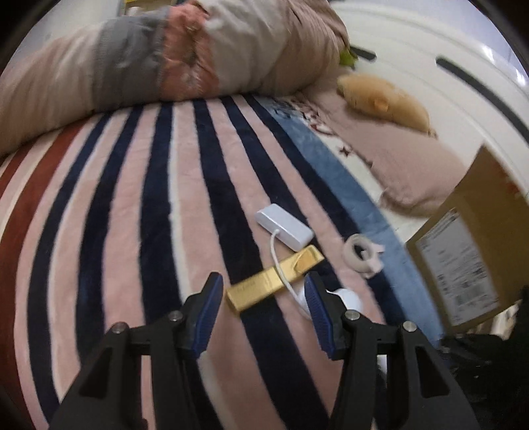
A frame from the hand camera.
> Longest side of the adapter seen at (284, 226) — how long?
~5.4 cm
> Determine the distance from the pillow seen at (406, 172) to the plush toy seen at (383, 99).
~17.7 cm
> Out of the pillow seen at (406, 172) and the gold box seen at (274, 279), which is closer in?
The gold box
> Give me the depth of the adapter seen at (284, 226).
~18.2 cm
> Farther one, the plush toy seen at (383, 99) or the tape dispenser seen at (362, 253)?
The plush toy
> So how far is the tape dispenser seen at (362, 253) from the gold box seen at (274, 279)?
~10.8 cm
